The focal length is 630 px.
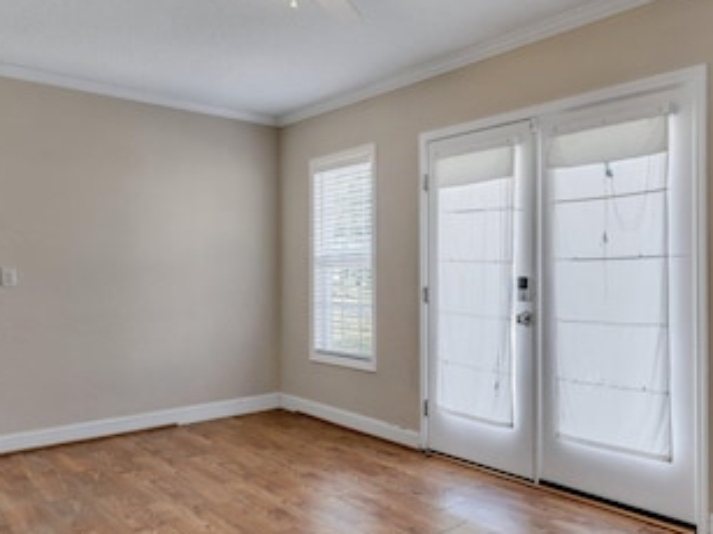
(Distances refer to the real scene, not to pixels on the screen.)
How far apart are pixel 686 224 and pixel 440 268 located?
1747 millimetres

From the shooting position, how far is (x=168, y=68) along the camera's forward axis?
15.0 feet

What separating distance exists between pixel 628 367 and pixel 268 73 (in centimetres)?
309

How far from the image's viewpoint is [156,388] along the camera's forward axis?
521 cm

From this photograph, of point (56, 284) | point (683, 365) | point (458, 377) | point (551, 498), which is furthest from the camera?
point (56, 284)

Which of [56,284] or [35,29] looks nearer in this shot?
[35,29]

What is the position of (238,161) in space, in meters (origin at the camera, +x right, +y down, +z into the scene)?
(-0.90, -0.87, 5.61)

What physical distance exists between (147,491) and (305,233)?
2.38 meters

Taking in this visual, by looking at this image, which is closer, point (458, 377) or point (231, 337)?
point (458, 377)

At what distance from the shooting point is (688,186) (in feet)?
8.45

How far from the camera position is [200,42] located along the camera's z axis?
4.05 metres

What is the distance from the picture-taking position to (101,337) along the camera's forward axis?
5033 millimetres

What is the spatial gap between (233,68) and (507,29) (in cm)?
192

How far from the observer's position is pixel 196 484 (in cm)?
382

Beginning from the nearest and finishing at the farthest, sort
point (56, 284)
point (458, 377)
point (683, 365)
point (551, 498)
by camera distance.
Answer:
point (683, 365)
point (551, 498)
point (458, 377)
point (56, 284)

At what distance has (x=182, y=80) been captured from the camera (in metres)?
4.83

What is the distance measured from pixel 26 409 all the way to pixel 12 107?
1979 millimetres

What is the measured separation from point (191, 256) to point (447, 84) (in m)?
2.52

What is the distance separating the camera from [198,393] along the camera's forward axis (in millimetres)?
5379

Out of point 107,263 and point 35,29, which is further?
point 107,263

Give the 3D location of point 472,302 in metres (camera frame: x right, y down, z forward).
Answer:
(0.73, 0.22, 3.77)

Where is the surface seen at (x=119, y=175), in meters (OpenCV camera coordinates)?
(-1.62, -0.66, 5.11)

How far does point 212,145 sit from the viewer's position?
5.49 meters
